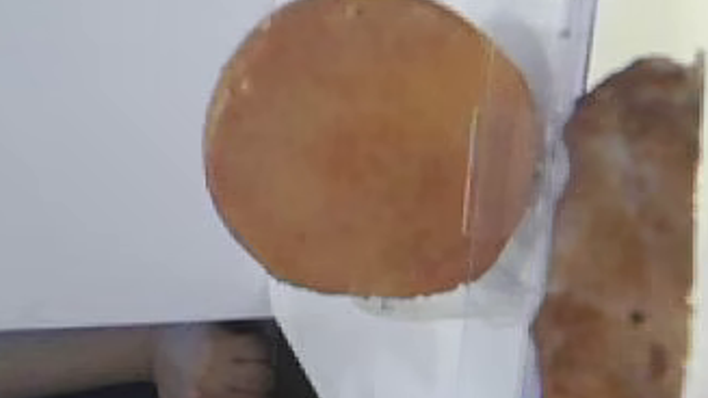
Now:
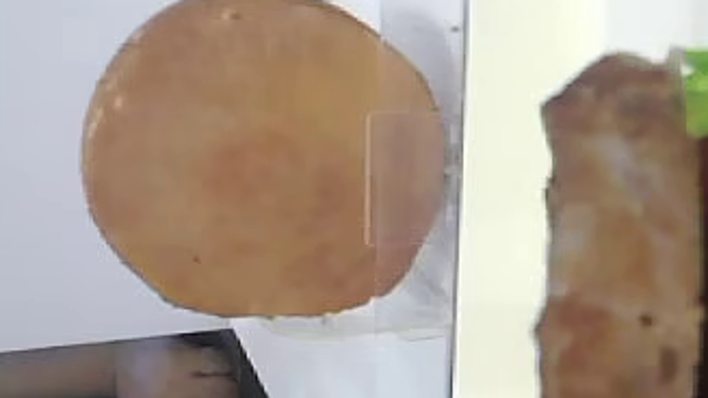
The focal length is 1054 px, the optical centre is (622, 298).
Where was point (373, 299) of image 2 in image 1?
[462, 285]
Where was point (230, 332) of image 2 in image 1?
[271, 320]
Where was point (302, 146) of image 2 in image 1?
[409, 135]
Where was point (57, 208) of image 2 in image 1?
[111, 190]
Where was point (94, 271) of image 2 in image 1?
[142, 253]
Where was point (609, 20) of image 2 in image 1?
out of view
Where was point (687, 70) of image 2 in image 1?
out of view
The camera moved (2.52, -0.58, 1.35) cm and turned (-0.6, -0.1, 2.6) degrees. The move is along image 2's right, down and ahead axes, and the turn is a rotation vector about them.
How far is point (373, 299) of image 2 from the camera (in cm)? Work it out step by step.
In image 1: (462, 285)
Lens distortion: small
Corrected for the turn = (462, 285) rotated by (0.6, 0.1, -2.6) degrees = (463, 281)
Parallax in x = 463 − 373 = 90 px
Pixels from centre = 463 − 622 = -159 px
Depth = (focal length × move right − pixels from centre × move ahead) / parallax = (1054 × 2.52 − (-159) × 1.35) / 90 = (2656.08 − (-214.65)) / 90 = 2870.73 / 90 = 31.9 cm
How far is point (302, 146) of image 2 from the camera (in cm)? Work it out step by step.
In image 1: (409, 135)
Lens distortion: small
Corrected for the turn = (409, 135) rotated by (0.6, 0.1, -2.6) degrees = (403, 134)
Parallax in x = 403 − 302 = 101 px
Pixels from centre = 403 − 622 = -219 px
Depth = (focal length × move right − pixels from centre × move ahead) / parallax = (1054 × 2.52 − (-219) × 1.35) / 101 = (2656.08 − (-295.65)) / 101 = 2951.73 / 101 = 29.2 cm
